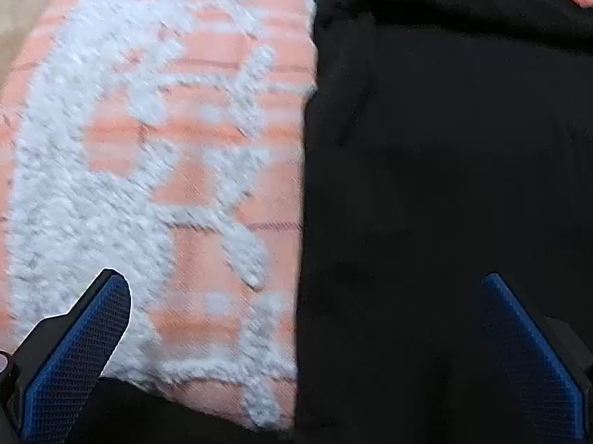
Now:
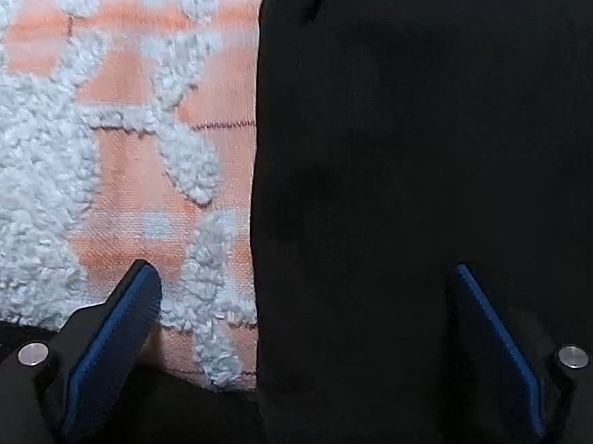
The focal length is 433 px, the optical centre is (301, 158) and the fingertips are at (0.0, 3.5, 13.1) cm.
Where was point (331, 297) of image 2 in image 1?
[352, 359]
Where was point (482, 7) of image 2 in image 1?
[482, 122]
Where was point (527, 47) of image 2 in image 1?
[518, 156]
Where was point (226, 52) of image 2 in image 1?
[274, 165]
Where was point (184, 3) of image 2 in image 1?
[237, 119]
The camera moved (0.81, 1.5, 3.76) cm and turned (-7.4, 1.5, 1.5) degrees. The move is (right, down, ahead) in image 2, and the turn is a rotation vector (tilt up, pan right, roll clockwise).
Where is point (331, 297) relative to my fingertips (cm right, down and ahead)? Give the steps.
In image 1: (352, 359)
Lens distortion: too large to triangulate
Depth by eye ≈ 10.5 cm
Right of the camera = (x − centre x) × depth / focal length = (331 − 301) × 10.5 / 433 = 0.7 cm
Down from the camera = (y − centre y) × depth / focal length = (297 − 158) × 10.5 / 433 = 3.4 cm
Offset = (right, down, depth) − fingertips = (0.7, 3.4, 10.5) − (0.0, 3.5, 13.1) = (0.7, -0.1, -2.6) cm
If I closed now, would that point be between the fingertips? yes
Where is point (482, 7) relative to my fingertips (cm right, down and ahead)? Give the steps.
In image 1: (482, 122)
Lens distortion: too large to triangulate
Depth by eye ≈ 14.9 cm
Right of the camera ≈ 7.0 cm
Down from the camera ≈ -5.8 cm
Offset = (right, down, depth) − fingertips = (7.0, -5.8, 14.9) − (0.0, 3.5, 13.1) = (7.0, -9.3, 1.8) cm
If I closed now, would that point be between the fingertips? no
